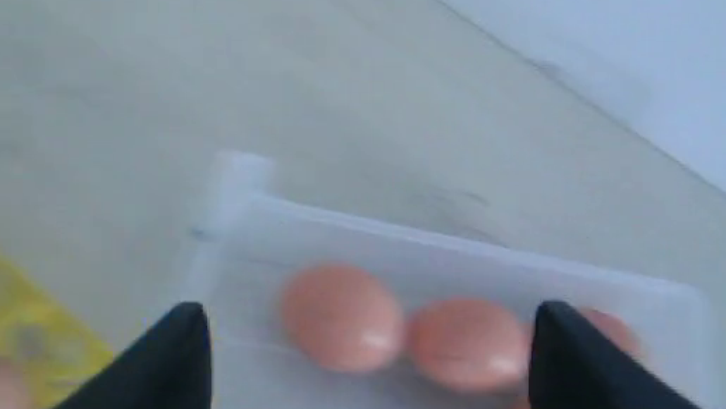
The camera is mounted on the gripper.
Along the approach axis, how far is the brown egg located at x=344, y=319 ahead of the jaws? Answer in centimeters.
16.4

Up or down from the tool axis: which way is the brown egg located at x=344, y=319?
down

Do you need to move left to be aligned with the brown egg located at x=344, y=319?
Yes.

